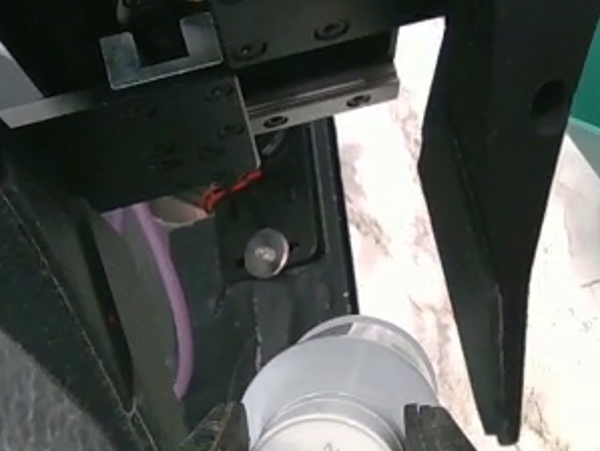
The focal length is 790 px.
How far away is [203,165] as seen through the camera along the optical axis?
177mm

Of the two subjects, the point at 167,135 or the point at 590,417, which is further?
the point at 590,417

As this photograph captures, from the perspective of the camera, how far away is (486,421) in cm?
16.7

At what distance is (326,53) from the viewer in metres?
0.179

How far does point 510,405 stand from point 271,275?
31.4cm

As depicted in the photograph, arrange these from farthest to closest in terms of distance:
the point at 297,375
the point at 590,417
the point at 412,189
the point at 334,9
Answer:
the point at 412,189 → the point at 590,417 → the point at 297,375 → the point at 334,9

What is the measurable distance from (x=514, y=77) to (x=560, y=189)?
0.287 m

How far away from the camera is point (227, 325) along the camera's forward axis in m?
0.479

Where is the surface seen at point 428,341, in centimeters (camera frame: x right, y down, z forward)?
(6.8, 6.1, 40.9)

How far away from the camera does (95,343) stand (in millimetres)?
142

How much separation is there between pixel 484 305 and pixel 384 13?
0.057 metres

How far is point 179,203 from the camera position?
0.522 m

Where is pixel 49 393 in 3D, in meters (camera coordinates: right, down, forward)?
(-0.173, 0.117, 0.551)

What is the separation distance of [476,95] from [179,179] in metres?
0.076

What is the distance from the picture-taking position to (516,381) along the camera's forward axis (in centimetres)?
15.5

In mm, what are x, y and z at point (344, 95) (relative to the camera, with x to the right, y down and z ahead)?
(10, -29, 183)

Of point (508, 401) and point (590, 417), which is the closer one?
point (508, 401)

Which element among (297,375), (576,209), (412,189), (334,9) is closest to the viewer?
(334,9)

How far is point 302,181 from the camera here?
0.474 metres

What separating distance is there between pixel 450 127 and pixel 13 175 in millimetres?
75

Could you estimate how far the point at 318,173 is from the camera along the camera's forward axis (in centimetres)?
47.6

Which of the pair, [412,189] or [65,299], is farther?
[412,189]
